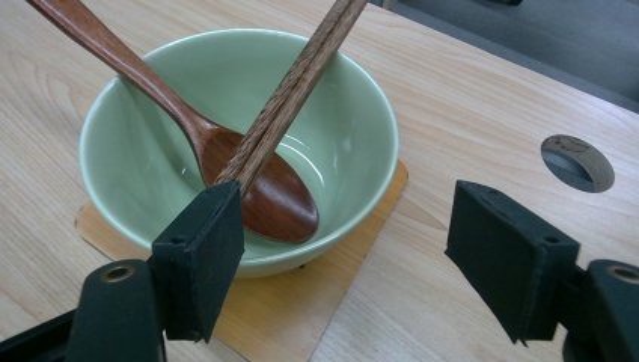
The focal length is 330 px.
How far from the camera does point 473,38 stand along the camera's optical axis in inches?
52.79

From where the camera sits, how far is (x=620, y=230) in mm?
200

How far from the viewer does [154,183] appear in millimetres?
154

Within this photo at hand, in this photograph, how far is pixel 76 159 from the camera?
7.57 inches

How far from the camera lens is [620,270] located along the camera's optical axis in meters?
0.062

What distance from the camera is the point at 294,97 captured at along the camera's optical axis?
12.3cm

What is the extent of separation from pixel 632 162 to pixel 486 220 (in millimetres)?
240

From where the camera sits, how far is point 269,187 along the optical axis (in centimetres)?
15.3

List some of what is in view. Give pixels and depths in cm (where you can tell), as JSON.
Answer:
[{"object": "thin square wooden mat", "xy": [302, 300], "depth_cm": 15.7}, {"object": "dark brown wooden spoon", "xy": [249, 184]}]

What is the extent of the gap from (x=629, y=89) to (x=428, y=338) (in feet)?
5.351

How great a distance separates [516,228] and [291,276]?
114 millimetres

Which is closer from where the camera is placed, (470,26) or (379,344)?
(379,344)

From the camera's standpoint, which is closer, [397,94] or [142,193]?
[142,193]

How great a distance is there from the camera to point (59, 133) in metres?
0.201

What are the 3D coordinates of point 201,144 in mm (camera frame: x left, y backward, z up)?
(52, -145, 16)

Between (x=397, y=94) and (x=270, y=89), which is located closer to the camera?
(x=270, y=89)

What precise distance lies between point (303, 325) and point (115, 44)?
0.147m

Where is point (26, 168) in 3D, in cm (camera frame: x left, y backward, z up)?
(16.7, -18.6, 0.7)
